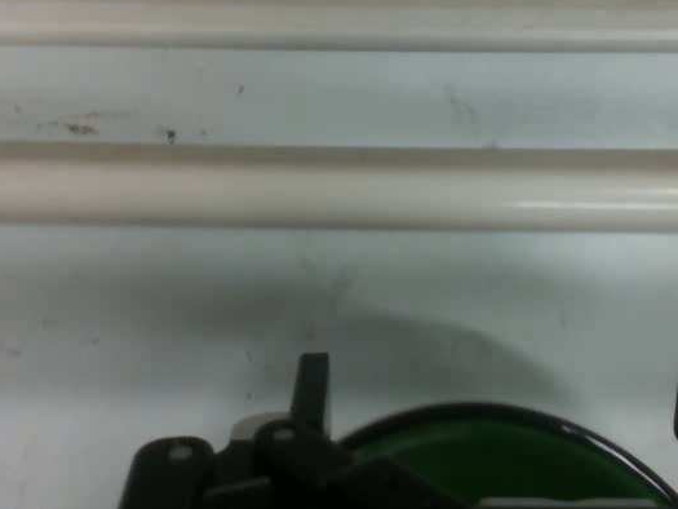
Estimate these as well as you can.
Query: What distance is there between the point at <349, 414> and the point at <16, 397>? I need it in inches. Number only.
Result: 5.2
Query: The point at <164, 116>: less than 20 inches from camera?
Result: yes
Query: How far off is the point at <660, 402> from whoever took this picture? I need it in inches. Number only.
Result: 12.3
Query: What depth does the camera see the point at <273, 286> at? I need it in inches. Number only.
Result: 12.7
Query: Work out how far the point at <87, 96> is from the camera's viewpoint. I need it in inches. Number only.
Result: 13.0
